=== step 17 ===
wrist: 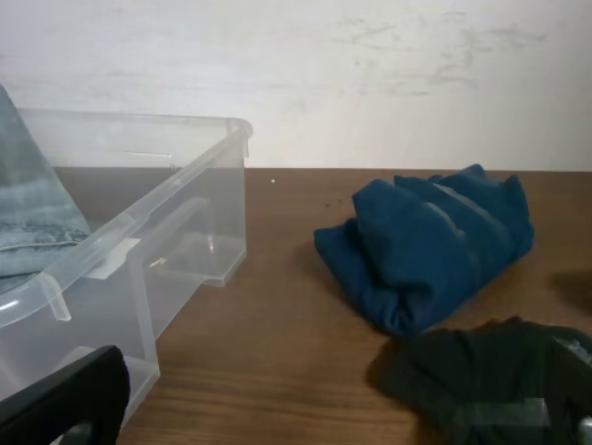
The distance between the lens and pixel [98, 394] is 0.080 m.
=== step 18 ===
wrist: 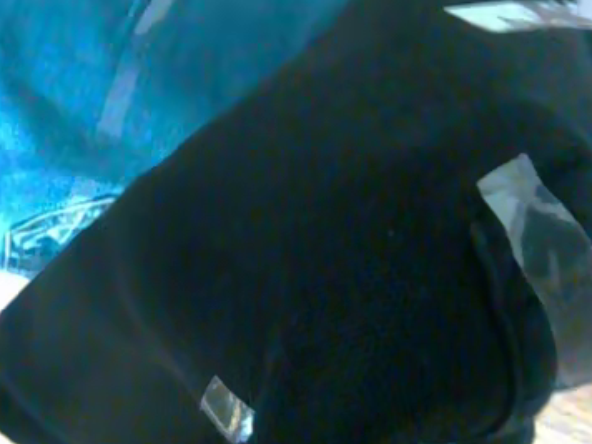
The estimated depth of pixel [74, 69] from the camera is 0.282 m.
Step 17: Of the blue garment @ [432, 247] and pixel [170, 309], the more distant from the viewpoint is pixel [170, 309].
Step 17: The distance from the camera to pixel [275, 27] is 0.530 m.
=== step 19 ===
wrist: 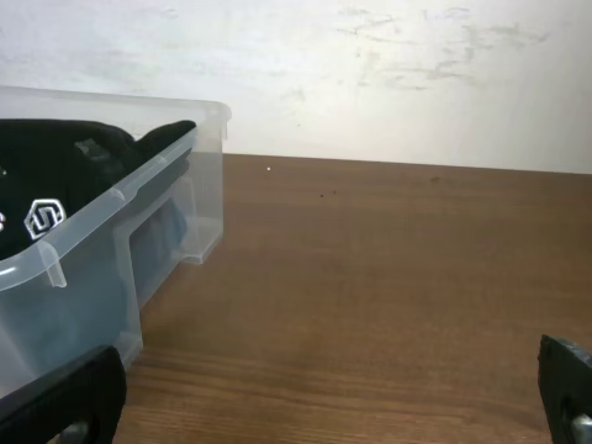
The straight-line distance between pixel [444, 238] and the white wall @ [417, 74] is 0.242 m.
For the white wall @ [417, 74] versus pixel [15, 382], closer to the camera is pixel [15, 382].
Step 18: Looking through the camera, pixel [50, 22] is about 0.289 m away.
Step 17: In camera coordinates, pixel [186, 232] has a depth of 0.327 m.
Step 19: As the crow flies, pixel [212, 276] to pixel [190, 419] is 0.144 m.
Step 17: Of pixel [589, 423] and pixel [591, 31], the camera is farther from pixel [591, 31].
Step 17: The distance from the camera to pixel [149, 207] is 0.253 m.
